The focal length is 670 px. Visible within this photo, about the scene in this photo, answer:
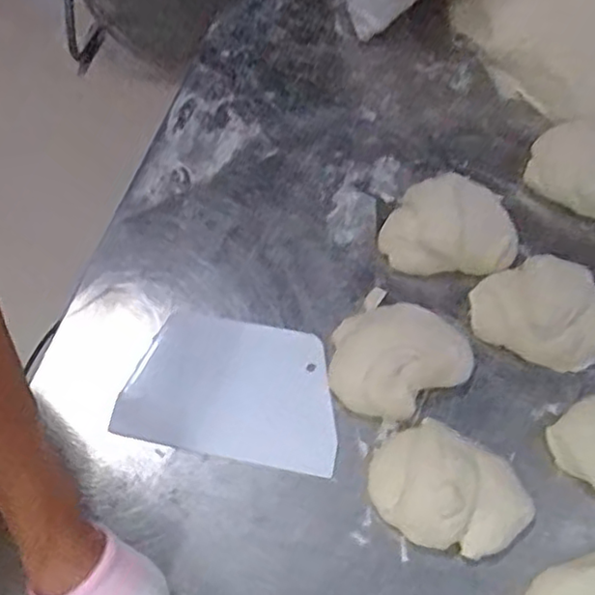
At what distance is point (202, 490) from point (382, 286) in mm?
250

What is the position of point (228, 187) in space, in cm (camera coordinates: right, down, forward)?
(-7.3, -10.2, 69.5)

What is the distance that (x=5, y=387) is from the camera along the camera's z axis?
40.2 centimetres

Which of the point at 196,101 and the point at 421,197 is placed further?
the point at 196,101

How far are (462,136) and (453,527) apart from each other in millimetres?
412

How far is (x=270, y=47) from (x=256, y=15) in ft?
0.177

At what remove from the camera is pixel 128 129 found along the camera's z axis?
1.908 m

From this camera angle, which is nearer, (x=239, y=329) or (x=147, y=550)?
(x=147, y=550)

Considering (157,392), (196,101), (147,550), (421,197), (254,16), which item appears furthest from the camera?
(254,16)

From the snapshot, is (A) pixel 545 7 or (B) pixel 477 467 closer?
(B) pixel 477 467

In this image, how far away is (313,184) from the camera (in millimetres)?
712

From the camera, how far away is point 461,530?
521mm

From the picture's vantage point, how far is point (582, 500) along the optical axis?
0.565 metres

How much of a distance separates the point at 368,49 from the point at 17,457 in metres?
0.608

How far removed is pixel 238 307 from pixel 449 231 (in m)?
0.200

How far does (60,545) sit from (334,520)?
9.14 inches

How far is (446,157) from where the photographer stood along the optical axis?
2.429 feet

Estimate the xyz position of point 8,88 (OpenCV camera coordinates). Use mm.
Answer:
(-868, -603, 2046)

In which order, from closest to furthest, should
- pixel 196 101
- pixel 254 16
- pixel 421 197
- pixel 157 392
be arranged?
pixel 157 392 → pixel 421 197 → pixel 196 101 → pixel 254 16

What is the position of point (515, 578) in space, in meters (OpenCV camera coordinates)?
(0.168, 0.220, 0.514)

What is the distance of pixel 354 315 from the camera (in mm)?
617

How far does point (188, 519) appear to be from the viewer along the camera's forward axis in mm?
514

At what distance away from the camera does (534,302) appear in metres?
0.610
